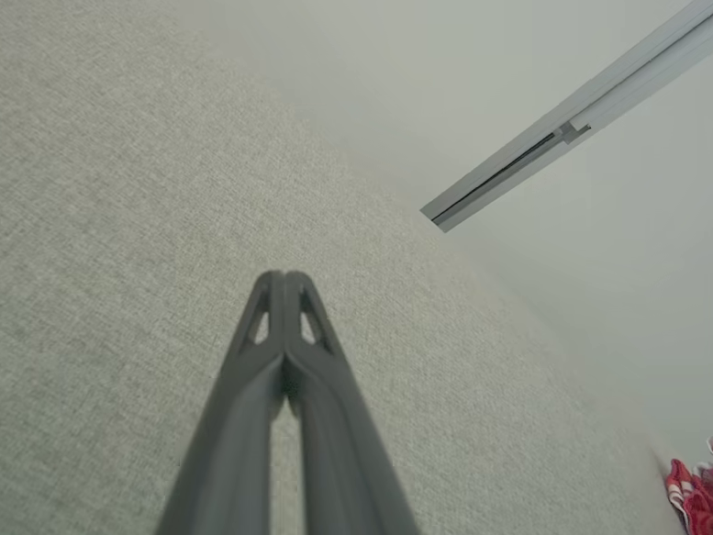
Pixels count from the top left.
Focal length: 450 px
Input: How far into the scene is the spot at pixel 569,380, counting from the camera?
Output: 0.439 metres
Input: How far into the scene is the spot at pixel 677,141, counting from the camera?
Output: 0.668 metres
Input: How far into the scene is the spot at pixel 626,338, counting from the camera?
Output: 0.889 metres
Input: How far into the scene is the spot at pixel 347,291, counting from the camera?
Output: 0.261 metres
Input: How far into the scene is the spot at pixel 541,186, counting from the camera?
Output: 0.734 metres
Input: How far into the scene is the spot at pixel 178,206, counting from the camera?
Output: 0.206 metres
